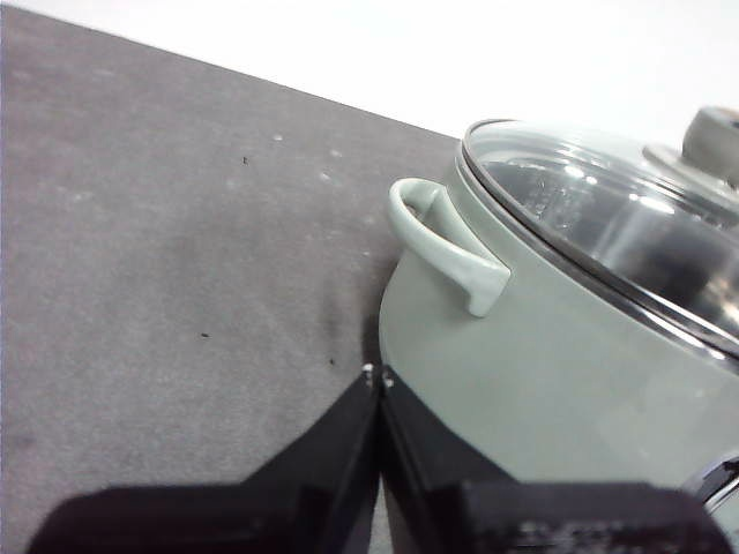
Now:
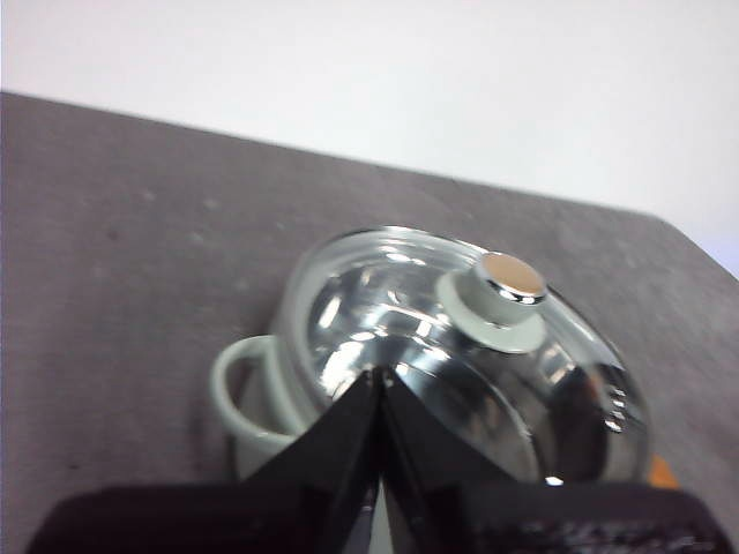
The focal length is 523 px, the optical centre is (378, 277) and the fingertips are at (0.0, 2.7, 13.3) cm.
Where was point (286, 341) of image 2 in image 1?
[469, 187]
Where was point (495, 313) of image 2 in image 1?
[734, 165]
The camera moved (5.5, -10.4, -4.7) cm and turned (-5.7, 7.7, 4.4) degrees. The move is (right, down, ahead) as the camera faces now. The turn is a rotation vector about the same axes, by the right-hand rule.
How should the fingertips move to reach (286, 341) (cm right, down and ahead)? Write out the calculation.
Match in image 1: (469, 187)
Lens distortion: small
With the camera's turn undone = (469, 187) rotated by (5.7, -7.7, -4.4) degrees = (390, 130)
Disparity in y = 130 − 341 = -211 px
Pixels from centre = 130 − 277 = -147 px
Depth = (focal length × move down − pixels from centre × move ahead) ÷ disparity = (523 × (-10.4) − (-147) × (-4.7)) ÷ (-211) = (-5439.2 − 690.9) ÷ (-211) = -6130.1 ÷ (-211) = 29.1 cm
Right of the camera = (x − centre x) × depth ÷ focal length = (286 − 378) × 29.1 ÷ 523 = -5.1 cm
Down from the camera = (y − centre y) × depth ÷ focal length = (341 − 277) × 29.1 ÷ 523 = 3.6 cm
Offset = (right, down, depth) − fingertips = (-5.1, 3.6, 29.1) − (0.0, 2.7, 13.3) = (-5.1, 0.9, 15.8) cm
Between the fingers? no
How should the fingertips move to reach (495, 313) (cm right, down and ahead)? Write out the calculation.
Match in image 1: (734, 165)
Lens distortion: small
With the camera's turn undone = (734, 165) rotated by (5.7, -7.7, -4.4) degrees = (637, 97)
Disparity in y = 97 − 313 = -216 px
Pixels from centre = 97 − 277 = -180 px
Depth = (focal length × move down − pixels from centre × move ahead) ÷ disparity = (523 × (-10.4) − (-180) × (-4.7)) ÷ (-216) = (-5439.2 − 846) ÷ (-216) = -6285.2 ÷ (-216) = 29.1 cm
Right of the camera = (x − centre x) × depth ÷ focal length = (495 − 378) × 29.1 ÷ 523 = 6.5 cm
Down from the camera = (y − centre y) × depth ÷ focal length = (313 − 277) × 29.1 ÷ 523 = 2.0 cm
Offset = (right, down, depth) − fingertips = (6.5, 2.0, 29.1) − (0.0, 2.7, 13.3) = (6.5, -0.7, 15.8) cm
Between the fingers? no
